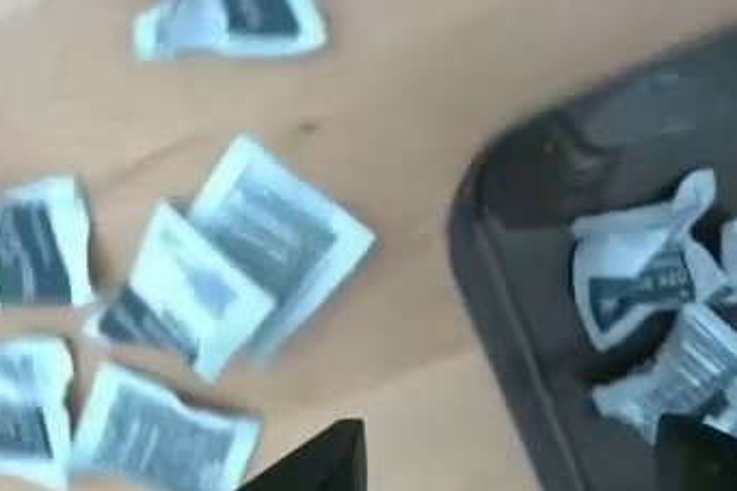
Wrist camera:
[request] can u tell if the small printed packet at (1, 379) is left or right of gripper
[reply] left
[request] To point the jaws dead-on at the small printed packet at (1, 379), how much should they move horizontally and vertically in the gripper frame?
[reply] Shift 15.1 centimeters left and 3.8 centimeters down.
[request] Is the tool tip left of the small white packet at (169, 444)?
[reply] Nope
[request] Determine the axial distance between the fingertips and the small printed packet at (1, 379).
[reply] About 10.3 centimeters along the axis.
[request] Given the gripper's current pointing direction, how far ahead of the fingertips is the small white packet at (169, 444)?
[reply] 10.7 centimeters forward.
